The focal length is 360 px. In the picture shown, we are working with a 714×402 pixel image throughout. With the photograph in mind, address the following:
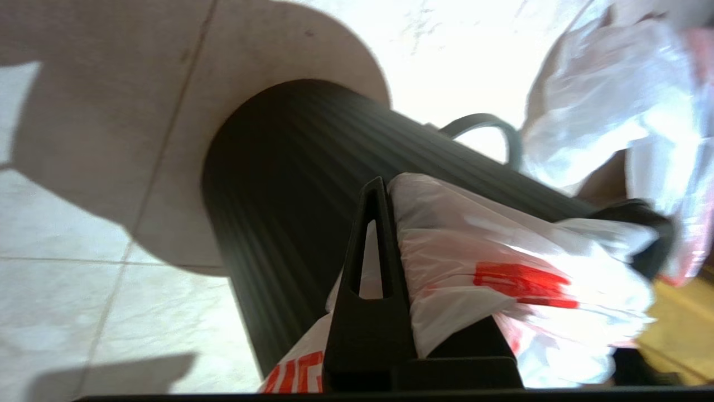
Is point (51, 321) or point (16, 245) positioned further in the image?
point (51, 321)

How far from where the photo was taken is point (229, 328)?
0.45 metres

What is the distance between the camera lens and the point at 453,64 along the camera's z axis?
1.337ft

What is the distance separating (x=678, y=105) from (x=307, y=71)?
428 mm

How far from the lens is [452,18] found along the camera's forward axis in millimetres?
373

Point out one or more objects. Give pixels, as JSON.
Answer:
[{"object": "new bag", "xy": [502, 268]}]

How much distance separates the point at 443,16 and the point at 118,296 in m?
0.42

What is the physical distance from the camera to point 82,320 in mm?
336

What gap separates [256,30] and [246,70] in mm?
31

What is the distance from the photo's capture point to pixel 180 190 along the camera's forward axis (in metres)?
0.32

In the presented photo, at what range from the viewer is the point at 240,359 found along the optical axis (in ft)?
1.61

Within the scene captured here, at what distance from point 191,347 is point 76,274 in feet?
0.55

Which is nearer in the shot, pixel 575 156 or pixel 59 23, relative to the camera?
pixel 59 23

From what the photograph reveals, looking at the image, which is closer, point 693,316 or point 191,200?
point 191,200

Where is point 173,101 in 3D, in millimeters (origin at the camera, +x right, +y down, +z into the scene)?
(-141, -79, 279)

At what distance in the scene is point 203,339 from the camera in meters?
0.43

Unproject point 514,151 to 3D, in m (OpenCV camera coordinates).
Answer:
(0.242, -0.082, 0.555)

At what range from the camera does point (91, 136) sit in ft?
0.86
